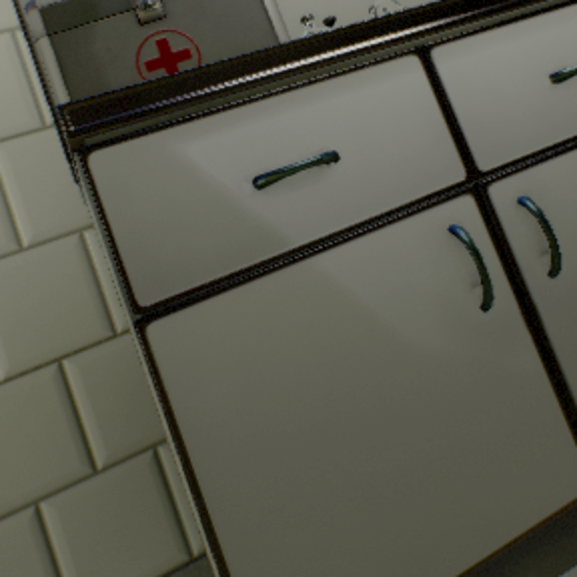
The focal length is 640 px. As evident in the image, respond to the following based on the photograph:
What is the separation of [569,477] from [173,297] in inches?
27.9

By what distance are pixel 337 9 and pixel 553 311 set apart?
1.00 meters

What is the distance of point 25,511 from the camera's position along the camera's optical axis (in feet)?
4.75

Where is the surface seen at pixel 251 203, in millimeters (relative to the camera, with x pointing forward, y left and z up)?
(983, 56, 136)

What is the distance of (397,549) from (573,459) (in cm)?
33

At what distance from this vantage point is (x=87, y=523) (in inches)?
58.2

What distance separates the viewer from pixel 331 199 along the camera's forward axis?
3.33 feet

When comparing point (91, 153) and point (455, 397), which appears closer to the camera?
point (91, 153)

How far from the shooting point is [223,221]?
972mm

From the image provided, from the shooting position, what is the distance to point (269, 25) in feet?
3.66

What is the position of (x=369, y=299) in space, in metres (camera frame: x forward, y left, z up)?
(1.03, -0.13, -0.01)

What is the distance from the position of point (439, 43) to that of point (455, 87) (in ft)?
0.28

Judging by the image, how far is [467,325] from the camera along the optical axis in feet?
3.54

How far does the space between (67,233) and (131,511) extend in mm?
610

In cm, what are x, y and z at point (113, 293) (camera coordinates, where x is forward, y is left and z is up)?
(149, 39, 0)

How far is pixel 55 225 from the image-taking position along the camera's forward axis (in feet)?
4.77

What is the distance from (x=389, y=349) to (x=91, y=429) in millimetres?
753

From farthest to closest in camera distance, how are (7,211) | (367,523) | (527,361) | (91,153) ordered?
(7,211) → (527,361) → (367,523) → (91,153)

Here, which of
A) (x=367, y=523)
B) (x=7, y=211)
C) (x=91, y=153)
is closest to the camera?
(x=91, y=153)

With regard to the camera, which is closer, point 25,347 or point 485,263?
point 485,263

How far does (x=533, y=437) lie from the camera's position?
3.62ft

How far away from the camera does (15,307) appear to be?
1.44 metres

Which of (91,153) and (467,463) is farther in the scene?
(467,463)
